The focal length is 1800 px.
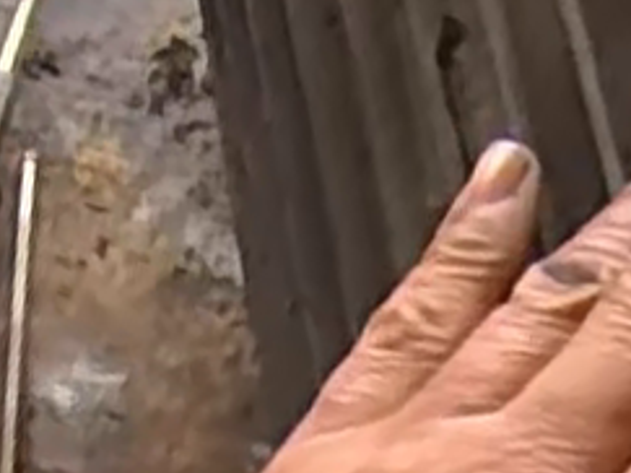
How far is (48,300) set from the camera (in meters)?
0.526

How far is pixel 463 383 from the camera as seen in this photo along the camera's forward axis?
29.6 cm

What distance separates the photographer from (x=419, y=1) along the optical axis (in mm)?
380

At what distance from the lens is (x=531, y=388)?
28.6 cm

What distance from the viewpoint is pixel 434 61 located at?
37.4cm

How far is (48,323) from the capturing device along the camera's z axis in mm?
522
